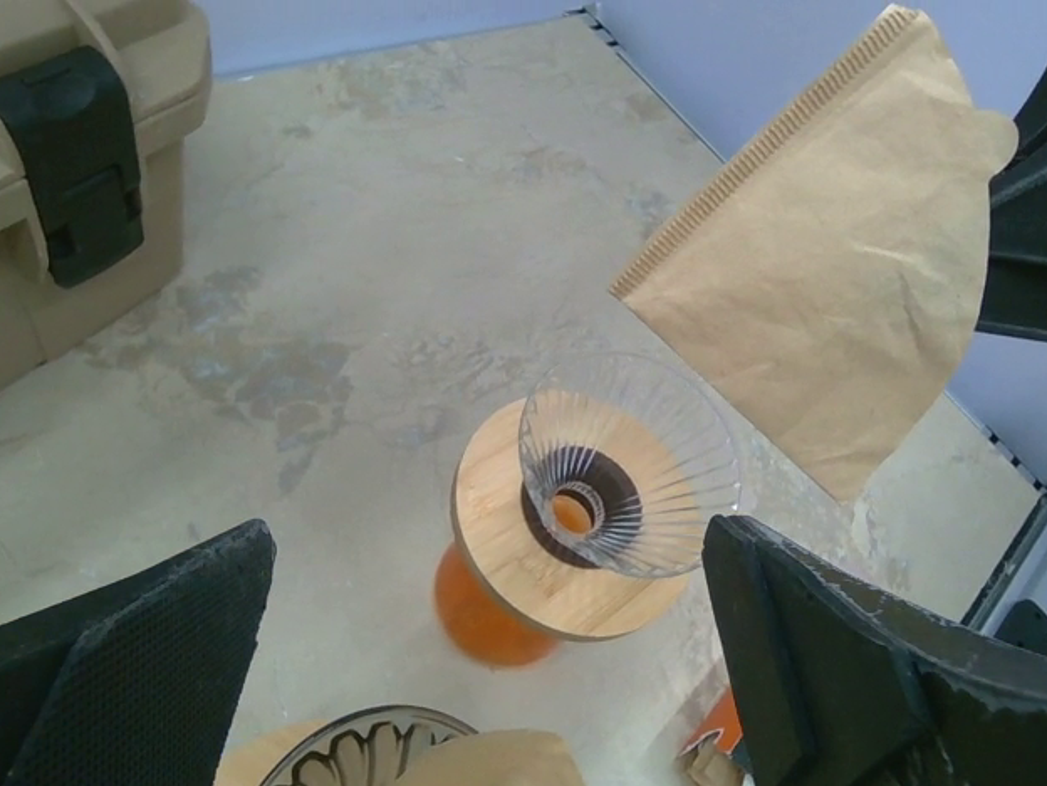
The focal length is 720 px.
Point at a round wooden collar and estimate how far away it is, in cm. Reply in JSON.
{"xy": [589, 603], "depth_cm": 31.1}
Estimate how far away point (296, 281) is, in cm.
51.1
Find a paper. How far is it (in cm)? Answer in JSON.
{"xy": [802, 284], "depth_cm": 20.9}
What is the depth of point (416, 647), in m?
0.41
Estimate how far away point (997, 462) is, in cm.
68.3
